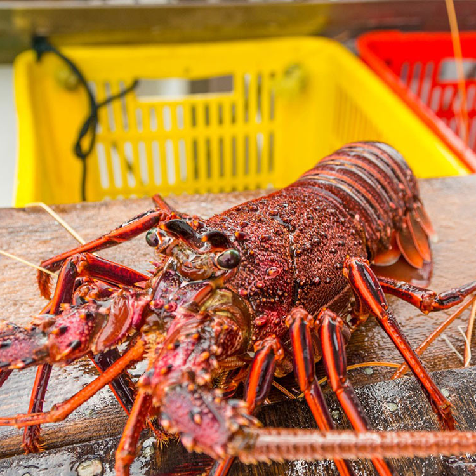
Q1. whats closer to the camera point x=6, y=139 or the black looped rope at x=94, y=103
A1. black looped rope at x=94, y=103

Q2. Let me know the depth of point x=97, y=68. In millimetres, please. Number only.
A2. 640

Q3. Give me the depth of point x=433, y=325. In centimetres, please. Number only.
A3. 43.9

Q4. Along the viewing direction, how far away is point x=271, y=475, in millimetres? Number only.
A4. 318

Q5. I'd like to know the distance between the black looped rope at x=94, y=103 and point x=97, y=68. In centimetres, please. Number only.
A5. 3.4

